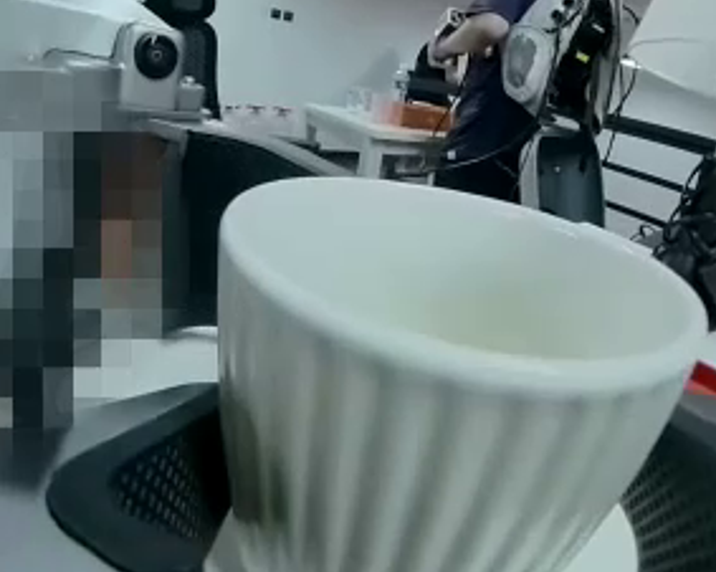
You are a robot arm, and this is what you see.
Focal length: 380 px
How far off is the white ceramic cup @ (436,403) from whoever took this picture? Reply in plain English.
The white ceramic cup @ (436,403) has a depth from the camera of 0.040 m.
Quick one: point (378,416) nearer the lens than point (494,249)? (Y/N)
Y
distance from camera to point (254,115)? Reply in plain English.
The distance between the lens and point (254,115) is 3.295 m.
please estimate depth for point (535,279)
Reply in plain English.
The image puts point (535,279) at a depth of 0.097 m.
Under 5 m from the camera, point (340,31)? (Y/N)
Y
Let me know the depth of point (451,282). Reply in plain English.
From the look of it, point (451,282) is 0.104 m from the camera.
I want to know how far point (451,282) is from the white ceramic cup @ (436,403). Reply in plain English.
The distance of point (451,282) from the white ceramic cup @ (436,403) is about 0.068 m.
